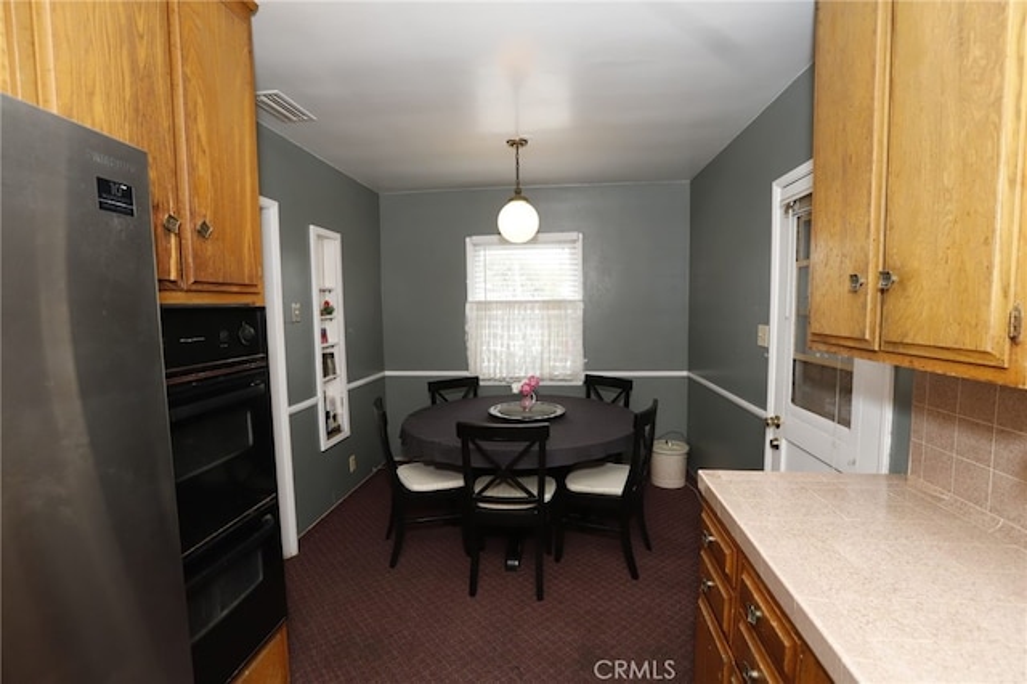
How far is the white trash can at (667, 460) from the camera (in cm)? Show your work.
Edges: (670, 438), (670, 489)
Actual size: about 39.7 cm
Size in the image = 489 - 438 = 51 px
Focal length: about 490 px
Distance = focal length * actual size / size in the image = 490 * 39.7 / 51 = 381.4 cm
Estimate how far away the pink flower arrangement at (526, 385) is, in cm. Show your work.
Edges: (512, 385), (539, 385)
Actual size: about 18.2 cm
Size in the image = 539 - 512 = 27 px
Distance = focal length * actual size / size in the image = 490 * 18.2 / 27 = 330.3 cm
